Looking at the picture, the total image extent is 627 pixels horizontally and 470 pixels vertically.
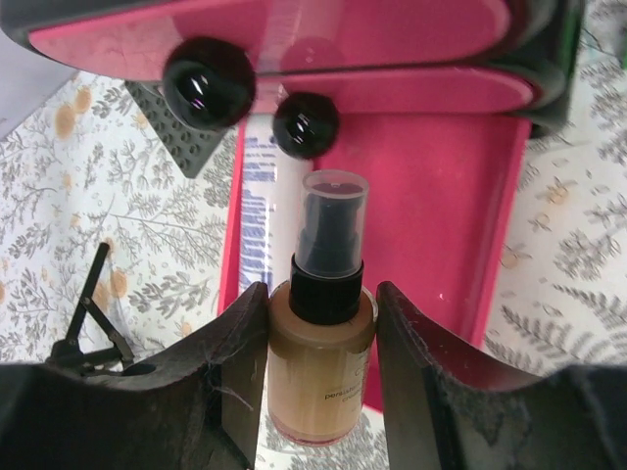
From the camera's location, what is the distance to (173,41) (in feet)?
0.448

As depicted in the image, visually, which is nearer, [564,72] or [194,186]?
[564,72]

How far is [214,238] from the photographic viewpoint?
0.351 m

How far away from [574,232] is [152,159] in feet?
1.125

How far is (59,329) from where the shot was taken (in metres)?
0.480

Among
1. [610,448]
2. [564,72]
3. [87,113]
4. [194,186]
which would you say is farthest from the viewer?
[87,113]

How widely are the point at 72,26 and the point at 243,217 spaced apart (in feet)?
0.461

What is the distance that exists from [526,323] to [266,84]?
181 mm

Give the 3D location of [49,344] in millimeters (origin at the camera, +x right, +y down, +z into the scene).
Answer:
(-304, 126, 492)

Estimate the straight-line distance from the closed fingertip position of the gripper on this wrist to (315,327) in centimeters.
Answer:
2.4

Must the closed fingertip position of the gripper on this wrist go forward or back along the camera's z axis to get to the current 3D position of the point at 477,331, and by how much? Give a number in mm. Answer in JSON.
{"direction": "forward", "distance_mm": 51}

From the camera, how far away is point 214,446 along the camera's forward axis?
0.226 feet

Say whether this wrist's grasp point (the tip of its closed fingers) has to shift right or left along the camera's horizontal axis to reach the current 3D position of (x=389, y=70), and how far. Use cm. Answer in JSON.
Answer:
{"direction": "right", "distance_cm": 2.1}

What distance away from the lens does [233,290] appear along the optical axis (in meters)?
0.291

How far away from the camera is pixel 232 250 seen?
0.942ft

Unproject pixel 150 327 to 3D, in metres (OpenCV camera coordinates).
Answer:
(-0.151, 0.086, 0.394)

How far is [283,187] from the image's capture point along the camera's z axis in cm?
25.1

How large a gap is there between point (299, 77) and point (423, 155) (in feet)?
0.364

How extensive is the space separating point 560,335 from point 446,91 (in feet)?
0.484

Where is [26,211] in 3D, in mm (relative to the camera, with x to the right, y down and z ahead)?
(-349, -29, 523)

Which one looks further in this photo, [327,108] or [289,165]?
[289,165]

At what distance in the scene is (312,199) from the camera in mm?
112

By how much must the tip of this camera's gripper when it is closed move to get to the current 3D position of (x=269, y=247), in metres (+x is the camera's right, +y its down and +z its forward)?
(-0.029, -0.013, 0.104)

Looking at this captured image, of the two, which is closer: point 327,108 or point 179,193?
point 327,108

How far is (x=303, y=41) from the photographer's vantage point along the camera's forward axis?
12.3 centimetres

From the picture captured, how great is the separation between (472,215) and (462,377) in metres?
0.178

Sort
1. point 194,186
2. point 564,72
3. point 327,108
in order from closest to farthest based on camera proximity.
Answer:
point 564,72
point 327,108
point 194,186
